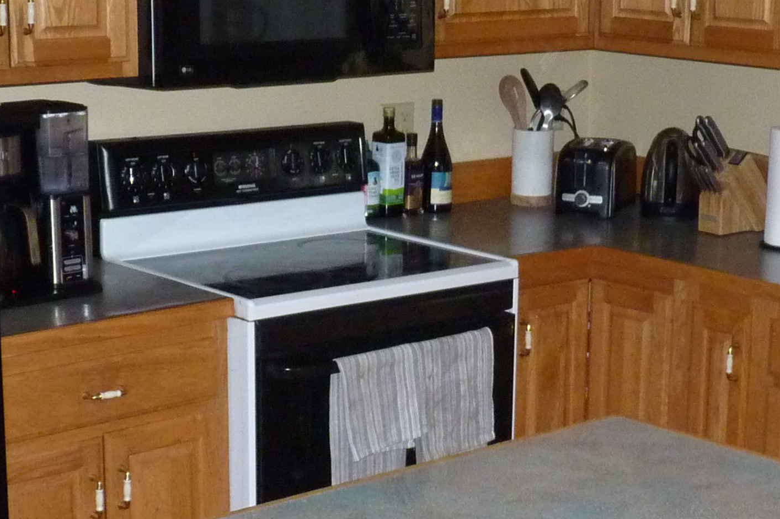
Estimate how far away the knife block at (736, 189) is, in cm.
448.7
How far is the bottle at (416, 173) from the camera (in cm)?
453.5
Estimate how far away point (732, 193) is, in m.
4.439
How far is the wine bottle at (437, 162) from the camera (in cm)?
459.3
